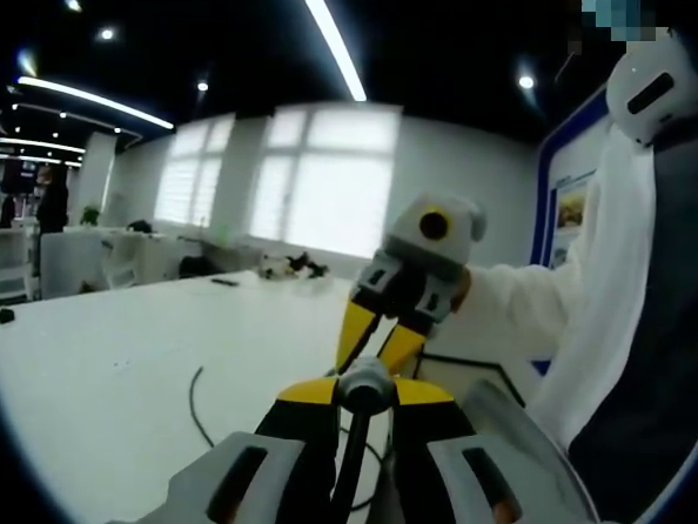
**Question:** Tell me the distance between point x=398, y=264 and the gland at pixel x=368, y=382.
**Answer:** 13.9 cm.

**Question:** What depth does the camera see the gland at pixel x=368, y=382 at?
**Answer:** 9.0 cm.

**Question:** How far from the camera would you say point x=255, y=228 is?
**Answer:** 272.2 cm.

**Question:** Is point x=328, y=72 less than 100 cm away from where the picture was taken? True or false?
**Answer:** False.

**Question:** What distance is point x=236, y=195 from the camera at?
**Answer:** 276.0 cm.

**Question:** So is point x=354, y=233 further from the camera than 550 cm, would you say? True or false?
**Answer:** False.

